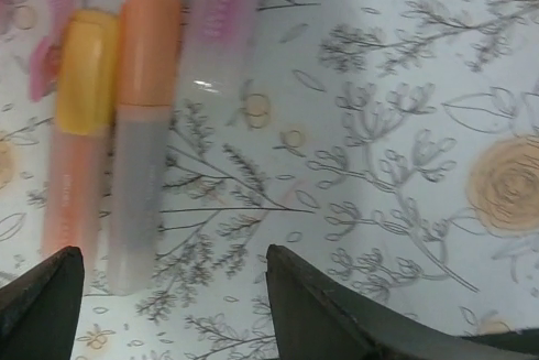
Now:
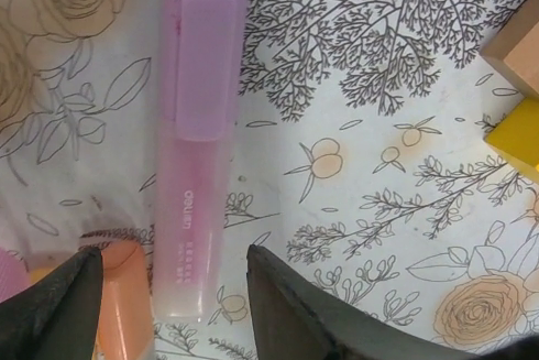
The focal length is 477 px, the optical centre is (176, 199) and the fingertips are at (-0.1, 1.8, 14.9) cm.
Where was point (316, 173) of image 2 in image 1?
out of view
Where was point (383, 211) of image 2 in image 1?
[426, 25]
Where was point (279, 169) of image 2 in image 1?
out of view
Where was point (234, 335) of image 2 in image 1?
[251, 147]
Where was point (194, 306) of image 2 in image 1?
[218, 77]
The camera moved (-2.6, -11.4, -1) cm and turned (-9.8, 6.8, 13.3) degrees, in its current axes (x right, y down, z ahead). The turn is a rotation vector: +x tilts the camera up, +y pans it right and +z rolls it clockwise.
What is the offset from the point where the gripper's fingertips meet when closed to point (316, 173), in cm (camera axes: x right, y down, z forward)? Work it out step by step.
In image 1: out of view, so can't triangulate
Depth ≈ 16.7 cm
Right of the camera = (x - centre x) × depth / focal length = (316 - 176) × 16.7 / 477 = 4.9 cm
Down from the camera = (y - centre y) × depth / focal length = (173 - 199) × 16.7 / 477 = -0.9 cm
From the fingertips = (right, down, depth) - fingertips = (4.9, -0.9, 16.7) - (-0.1, 1.8, 14.9) = (5.0, -2.7, 1.8) cm
Between the fingers? no
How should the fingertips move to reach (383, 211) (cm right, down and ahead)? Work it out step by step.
In image 1: (426, 25)
Lens distortion: small
With the camera's turn undone = (426, 25) rotated by (9.8, -6.8, -13.3) degrees = (320, -113)
Disparity in y = -113 - 211 = -324 px
Pixels from centre = -113 - 199 = -312 px
Depth = (focal length × move down - pixels from centre × move ahead) / disparity = (477 × (-11.4) - (-312) × (-1)) / (-324) = (-5437.8 - 312) / (-324) = -5749.8 / (-324) = 17.7 cm
Right of the camera = (x - centre x) × depth / focal length = (383 - 176) × 17.7 / 477 = 7.7 cm
Down from the camera = (y - centre y) × depth / focal length = (211 - 199) × 17.7 / 477 = 0.4 cm
From the fingertips = (right, down, depth) - fingertips = (7.7, 0.4, 17.7) - (-0.1, 1.8, 14.9) = (7.8, -1.4, 2.8) cm
Between the fingers? no
